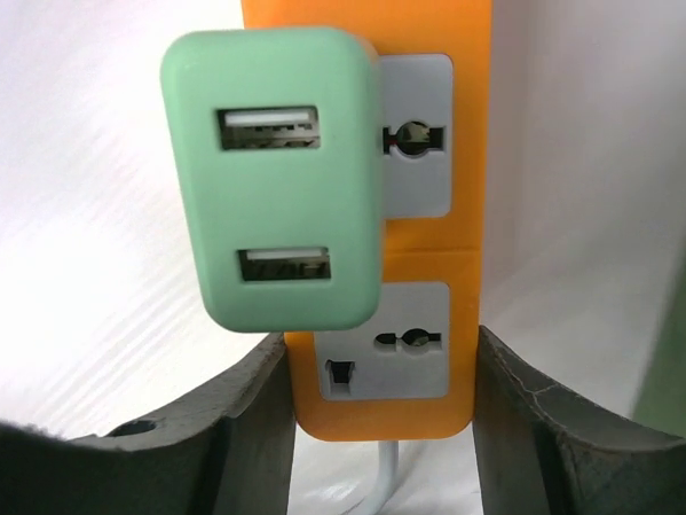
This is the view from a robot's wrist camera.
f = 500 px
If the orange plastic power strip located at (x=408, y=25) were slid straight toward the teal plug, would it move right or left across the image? left
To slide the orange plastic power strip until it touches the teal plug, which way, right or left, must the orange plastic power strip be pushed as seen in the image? left
